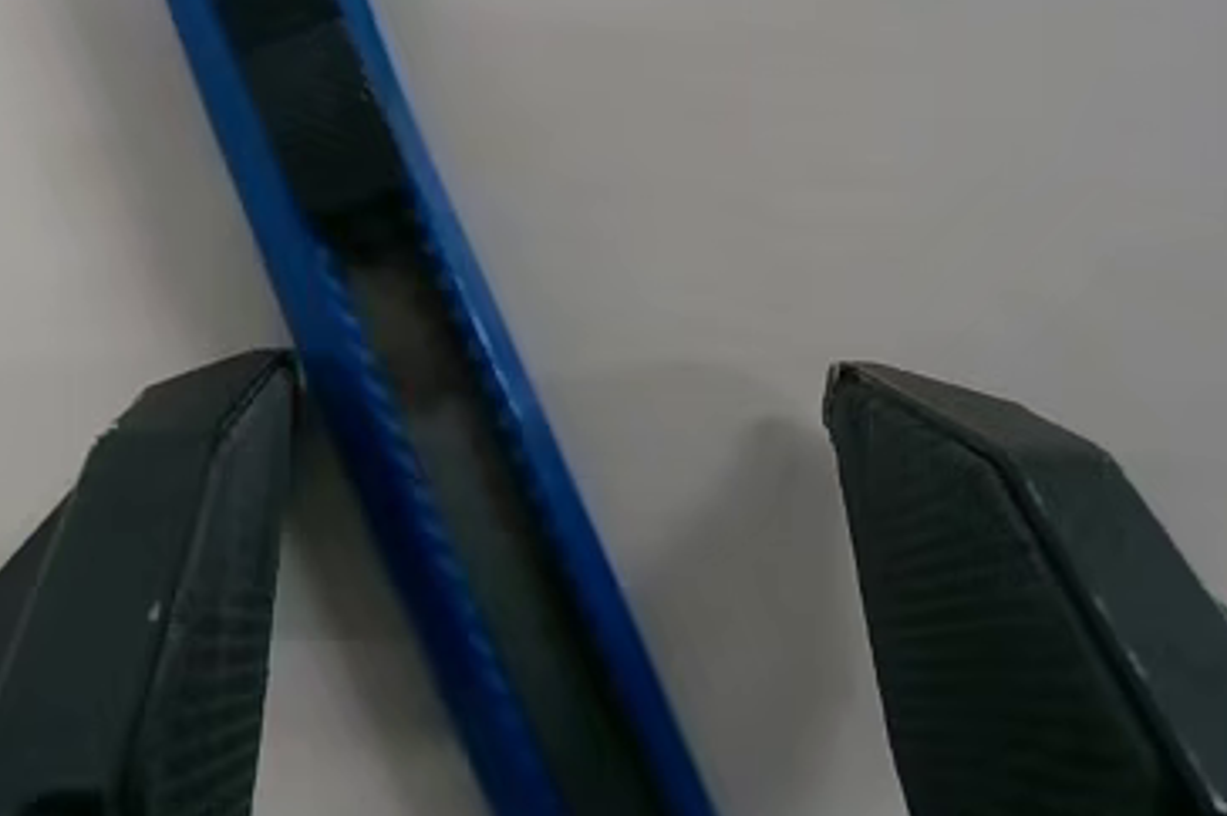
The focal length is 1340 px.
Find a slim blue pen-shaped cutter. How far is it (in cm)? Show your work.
Position in the image: (412, 365)
Edges: (344, 460), (527, 382)
Apparent size = sqrt((527 - 344)^2 + (460 - 382)^2) = 199 px
Actual size: about 1.5 cm
Depth = focal length * actual size / apparent size = 1340 * 1.5 / 199 = 10.1 cm
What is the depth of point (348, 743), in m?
0.10
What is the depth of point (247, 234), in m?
0.11
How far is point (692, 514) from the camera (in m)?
0.10
